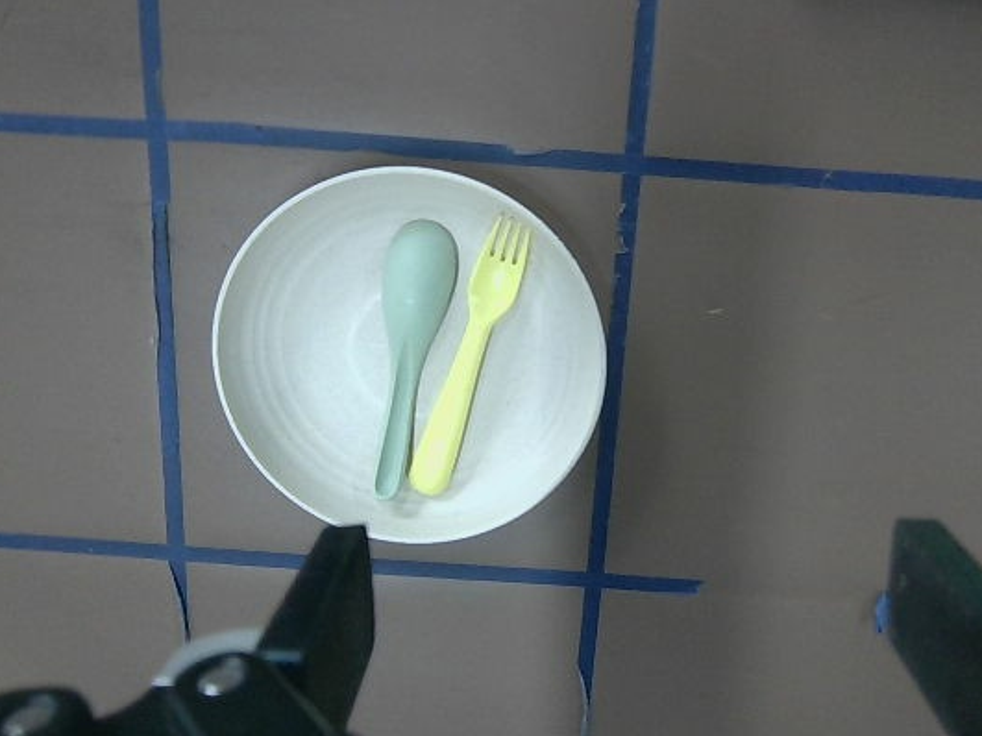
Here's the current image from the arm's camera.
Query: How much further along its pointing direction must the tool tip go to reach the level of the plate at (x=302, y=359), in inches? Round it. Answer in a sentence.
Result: The approach-axis offset between the TCP and the plate at (x=302, y=359) is 12 inches.
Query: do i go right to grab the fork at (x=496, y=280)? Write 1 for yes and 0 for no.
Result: 0
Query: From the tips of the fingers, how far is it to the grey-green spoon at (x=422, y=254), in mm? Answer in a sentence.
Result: The grey-green spoon at (x=422, y=254) lies roughly 302 millimetres from the fingertips.
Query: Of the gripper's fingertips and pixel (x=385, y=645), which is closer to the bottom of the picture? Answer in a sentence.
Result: Pixel (x=385, y=645) is nearer the bottom of the picture than the gripper's fingertips.
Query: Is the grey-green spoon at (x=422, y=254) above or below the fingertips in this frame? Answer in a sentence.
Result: In the frame, the grey-green spoon at (x=422, y=254) is above the fingertips.
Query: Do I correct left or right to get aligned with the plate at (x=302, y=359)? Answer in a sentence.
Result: To bring the tool in line with the plate at (x=302, y=359), nudge it left.
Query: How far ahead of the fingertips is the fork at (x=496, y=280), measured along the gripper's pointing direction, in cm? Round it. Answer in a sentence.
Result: For the fingertips to be even with the fork at (x=496, y=280), the arm must advance 29 centimetres.
